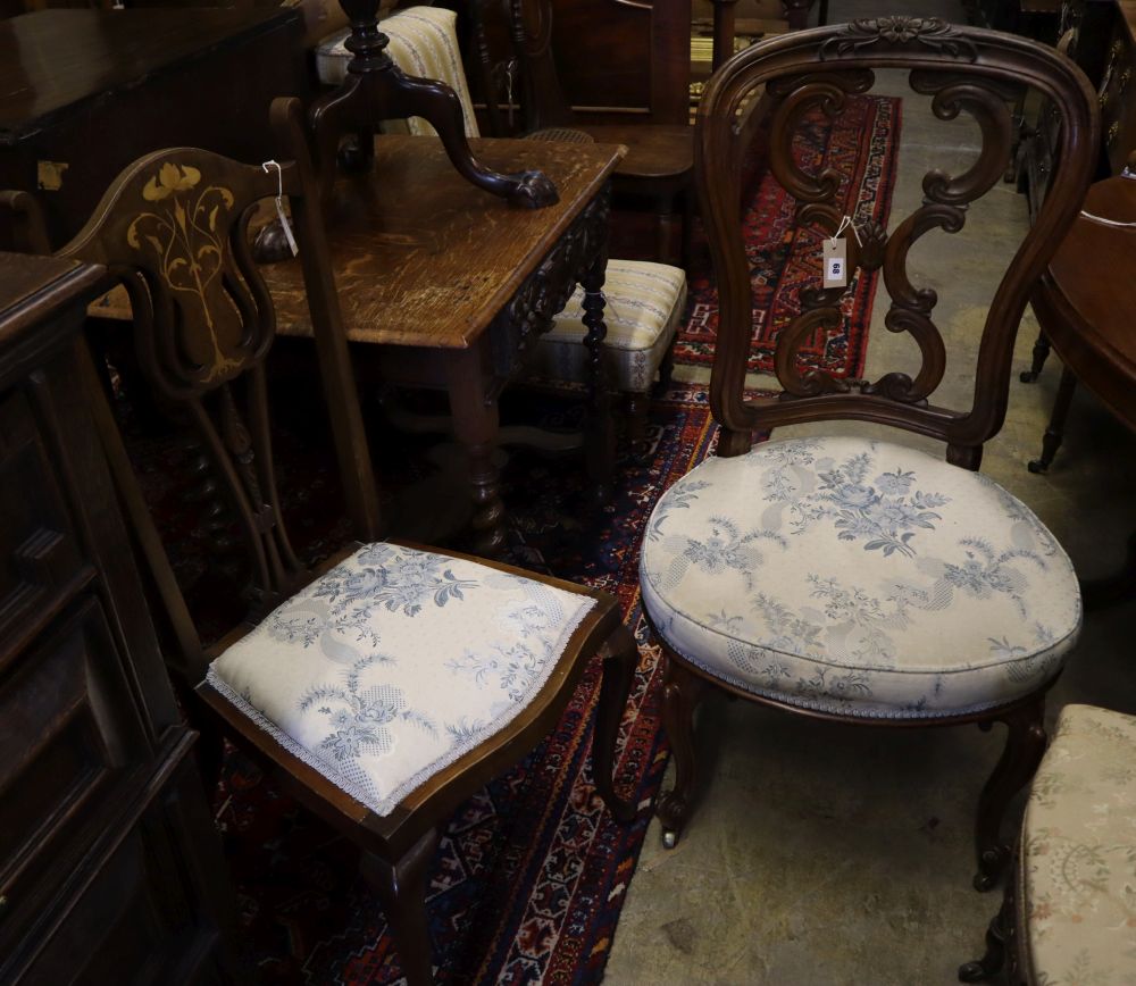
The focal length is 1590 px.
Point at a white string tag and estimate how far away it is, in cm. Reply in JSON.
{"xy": [281, 206], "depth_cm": 177.4}
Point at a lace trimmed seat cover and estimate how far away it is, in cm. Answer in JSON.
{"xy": [859, 581], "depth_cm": 184.0}
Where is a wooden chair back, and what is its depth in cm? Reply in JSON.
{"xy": [230, 322], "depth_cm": 169.8}
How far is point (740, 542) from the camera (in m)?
1.896
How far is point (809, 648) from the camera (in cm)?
176.8
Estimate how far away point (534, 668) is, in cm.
175.0
